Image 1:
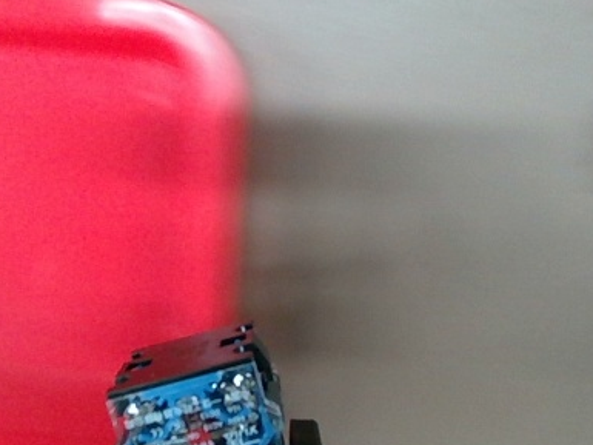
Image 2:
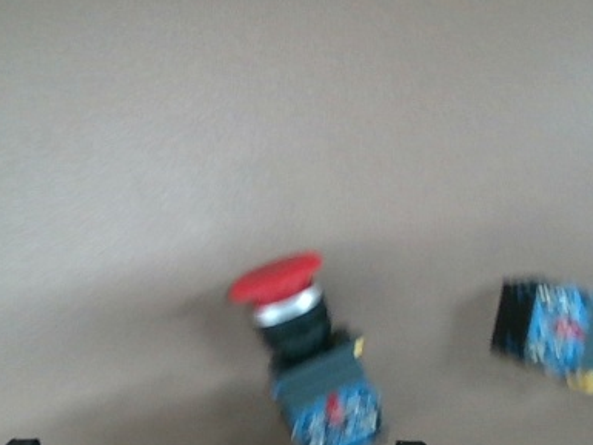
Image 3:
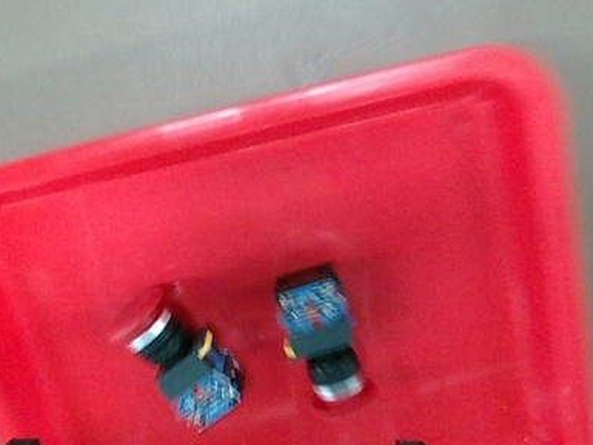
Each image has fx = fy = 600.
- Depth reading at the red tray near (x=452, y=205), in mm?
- Roughly 333 millimetres
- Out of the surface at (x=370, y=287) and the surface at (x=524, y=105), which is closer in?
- The surface at (x=524, y=105)
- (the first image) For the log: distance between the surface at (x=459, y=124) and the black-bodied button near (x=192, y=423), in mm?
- Roughly 187 millimetres
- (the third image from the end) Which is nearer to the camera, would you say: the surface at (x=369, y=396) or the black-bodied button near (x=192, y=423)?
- The black-bodied button near (x=192, y=423)
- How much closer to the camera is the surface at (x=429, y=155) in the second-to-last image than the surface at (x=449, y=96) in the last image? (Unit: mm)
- 42 millimetres
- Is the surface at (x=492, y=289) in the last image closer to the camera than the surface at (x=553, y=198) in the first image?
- No
